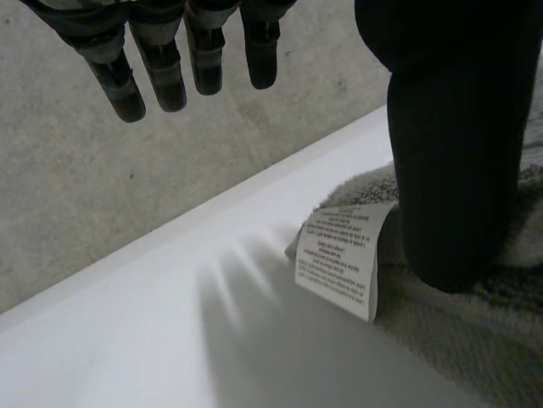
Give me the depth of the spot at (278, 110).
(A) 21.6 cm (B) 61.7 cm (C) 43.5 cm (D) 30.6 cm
B
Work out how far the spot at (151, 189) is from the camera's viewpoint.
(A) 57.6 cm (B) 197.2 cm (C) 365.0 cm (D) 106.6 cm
A
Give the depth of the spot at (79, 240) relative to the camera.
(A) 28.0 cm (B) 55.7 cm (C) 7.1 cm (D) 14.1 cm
B
